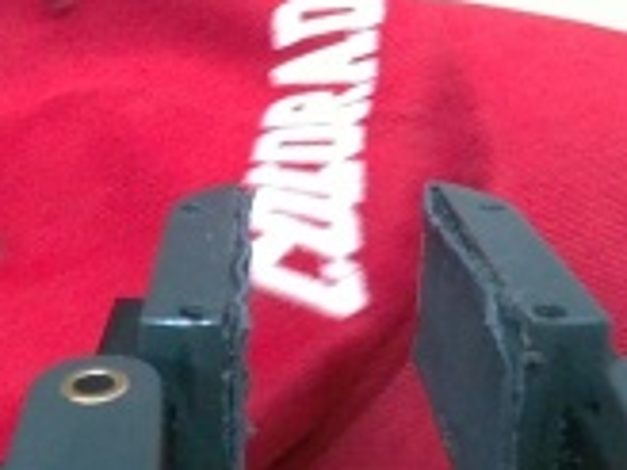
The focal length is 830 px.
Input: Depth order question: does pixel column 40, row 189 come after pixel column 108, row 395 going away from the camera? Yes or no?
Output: Yes
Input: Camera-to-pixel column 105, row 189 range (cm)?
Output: About 16.4 centimeters
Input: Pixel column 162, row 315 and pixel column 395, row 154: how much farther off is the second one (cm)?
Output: About 7.9 centimeters
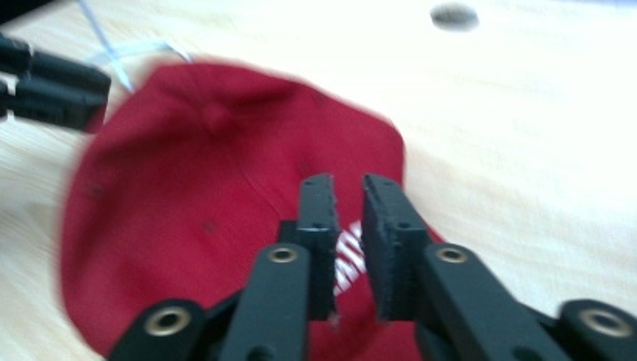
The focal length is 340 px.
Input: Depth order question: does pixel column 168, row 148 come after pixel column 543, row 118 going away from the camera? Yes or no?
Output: No
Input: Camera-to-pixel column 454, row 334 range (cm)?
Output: About 5.4 centimeters
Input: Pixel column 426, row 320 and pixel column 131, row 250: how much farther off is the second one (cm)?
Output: About 9.7 centimeters
